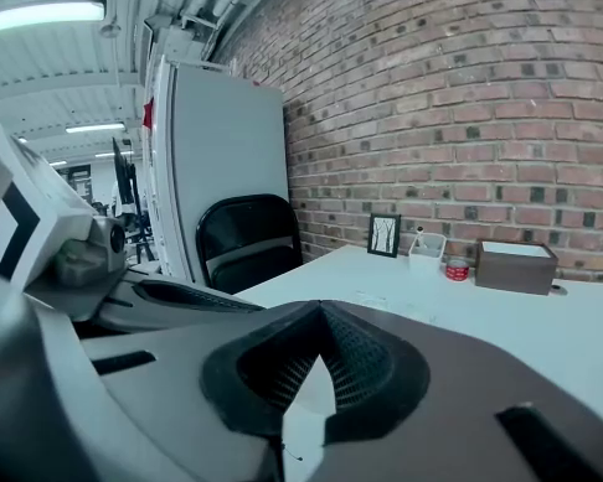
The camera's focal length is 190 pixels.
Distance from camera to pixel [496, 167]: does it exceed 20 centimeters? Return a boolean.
true
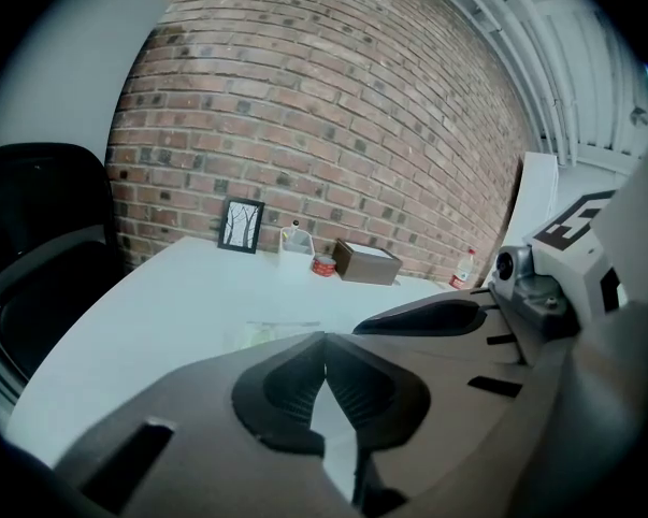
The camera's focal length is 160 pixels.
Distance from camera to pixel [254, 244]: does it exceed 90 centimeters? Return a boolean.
false
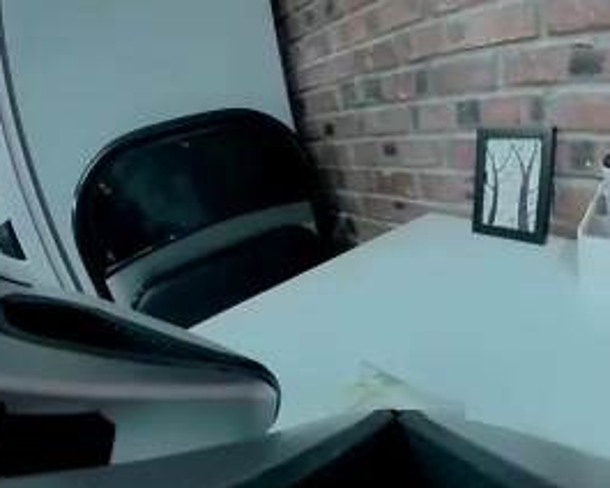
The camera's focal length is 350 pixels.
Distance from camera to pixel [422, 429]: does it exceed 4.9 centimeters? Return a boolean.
true
